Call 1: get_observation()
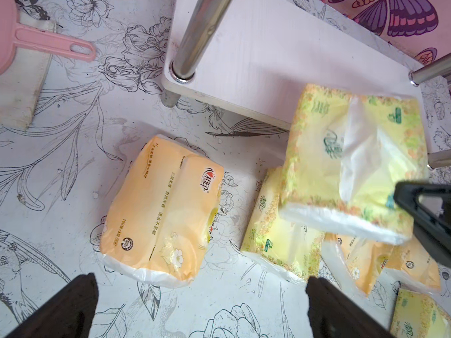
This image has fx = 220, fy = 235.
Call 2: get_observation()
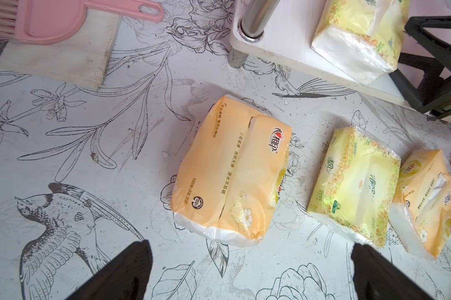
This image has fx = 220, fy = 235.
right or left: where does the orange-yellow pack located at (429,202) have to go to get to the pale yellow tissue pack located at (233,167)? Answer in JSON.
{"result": "left"}
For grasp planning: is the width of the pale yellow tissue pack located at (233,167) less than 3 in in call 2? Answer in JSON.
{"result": false}
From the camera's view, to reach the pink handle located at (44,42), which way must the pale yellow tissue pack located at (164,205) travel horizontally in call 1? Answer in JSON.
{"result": "left"}
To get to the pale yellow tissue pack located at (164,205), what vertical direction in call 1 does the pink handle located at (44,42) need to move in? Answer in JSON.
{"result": "down"}
